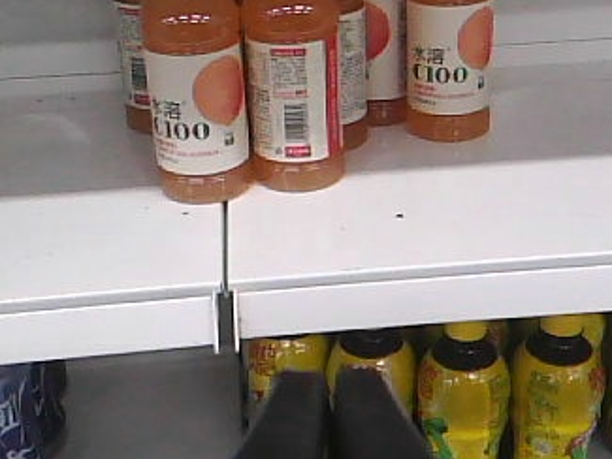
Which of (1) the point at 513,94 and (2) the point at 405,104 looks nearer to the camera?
(2) the point at 405,104

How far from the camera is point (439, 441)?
26.93 inches

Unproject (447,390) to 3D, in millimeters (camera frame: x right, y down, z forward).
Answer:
(101, 115, 664)

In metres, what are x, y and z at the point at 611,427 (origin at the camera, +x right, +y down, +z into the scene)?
(0.260, 0.170, 0.797)

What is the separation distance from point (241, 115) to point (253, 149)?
0.107 ft

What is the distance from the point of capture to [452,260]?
54.4 cm

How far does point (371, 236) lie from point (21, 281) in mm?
209

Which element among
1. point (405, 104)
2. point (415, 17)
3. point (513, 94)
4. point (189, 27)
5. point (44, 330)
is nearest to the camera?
point (44, 330)

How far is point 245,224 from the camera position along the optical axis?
1.955ft

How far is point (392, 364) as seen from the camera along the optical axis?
0.680m

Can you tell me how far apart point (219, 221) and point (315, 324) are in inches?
4.18

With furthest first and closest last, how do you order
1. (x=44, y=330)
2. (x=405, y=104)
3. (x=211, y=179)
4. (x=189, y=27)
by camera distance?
(x=405, y=104), (x=211, y=179), (x=189, y=27), (x=44, y=330)

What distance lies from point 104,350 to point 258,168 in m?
0.177

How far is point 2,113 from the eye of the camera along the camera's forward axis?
0.783m

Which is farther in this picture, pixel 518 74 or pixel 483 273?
pixel 518 74

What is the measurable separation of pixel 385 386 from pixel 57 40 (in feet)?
2.460

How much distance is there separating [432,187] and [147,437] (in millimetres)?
396

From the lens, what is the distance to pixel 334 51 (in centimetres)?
60.2

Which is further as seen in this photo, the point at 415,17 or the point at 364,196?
the point at 415,17

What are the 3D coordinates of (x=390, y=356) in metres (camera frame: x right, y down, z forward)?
(0.062, 0.093, 0.679)

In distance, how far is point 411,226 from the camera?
0.583 m

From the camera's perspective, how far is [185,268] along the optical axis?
21.76 inches

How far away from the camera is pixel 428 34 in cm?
66.5
